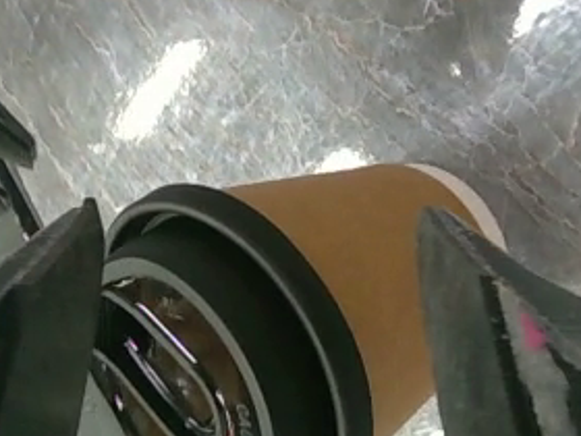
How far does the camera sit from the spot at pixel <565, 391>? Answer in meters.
0.081 m

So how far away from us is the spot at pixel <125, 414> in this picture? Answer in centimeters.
21.4 cm

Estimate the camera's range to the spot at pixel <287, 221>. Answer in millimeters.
187 mm

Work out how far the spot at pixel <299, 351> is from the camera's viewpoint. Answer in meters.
0.177 m

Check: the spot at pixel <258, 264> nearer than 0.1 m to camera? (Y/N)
N

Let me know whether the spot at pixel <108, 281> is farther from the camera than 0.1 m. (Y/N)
Y

